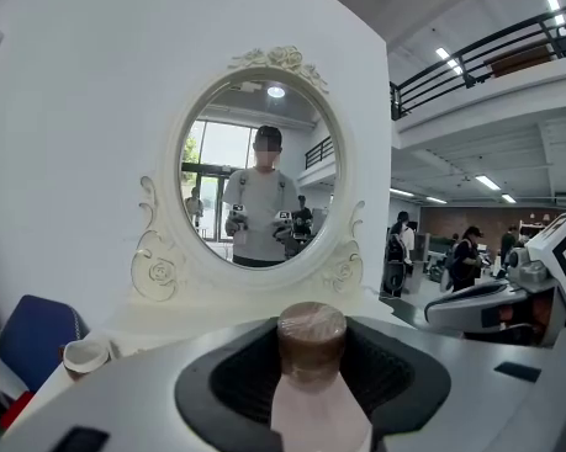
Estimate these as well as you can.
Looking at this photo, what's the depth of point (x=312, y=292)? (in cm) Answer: Approximately 52.7 centimetres.
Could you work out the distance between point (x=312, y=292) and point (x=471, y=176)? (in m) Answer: Around 5.128 metres, point to point.
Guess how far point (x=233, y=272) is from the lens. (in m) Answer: Around 0.471 metres.
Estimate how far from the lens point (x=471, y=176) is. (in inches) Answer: Roughly 118.2 inches from the viewpoint.
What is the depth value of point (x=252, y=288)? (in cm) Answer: Approximately 47.8 centimetres.
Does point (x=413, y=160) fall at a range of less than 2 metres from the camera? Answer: Nope
